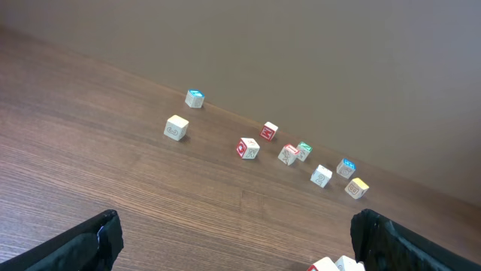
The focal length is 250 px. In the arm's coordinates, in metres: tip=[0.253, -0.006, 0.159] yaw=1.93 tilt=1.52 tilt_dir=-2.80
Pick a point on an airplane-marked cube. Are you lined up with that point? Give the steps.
Airplane-marked cube: at (176, 126)
Going straight down, the gripper lands: below the image
Offset right in the image ≈ -0.059 m
Offset up in the image ≈ 0.309 m
Image right, in the arm's axes = (cos(yaw), sin(yaw)) = (cos(1.93), sin(1.93)) = (-0.352, 0.936)
Image up, in the arm's axes = (-sin(yaw), cos(yaw)) = (-0.936, -0.352)
Move = offset right · image right + offset up · image up = -0.059 · (-0.352, 0.936) + 0.309 · (-0.936, -0.352) = (-0.268, -0.164) m
New position = tip + move = (0.253, -0.006) + (-0.268, -0.164) = (-0.015, -0.170) m
Length of the move = √((-0.268)² + (-0.164)²) = 0.314 m
Lined up (within 0.02 m)? 0.314 ≥ 0.02, so no
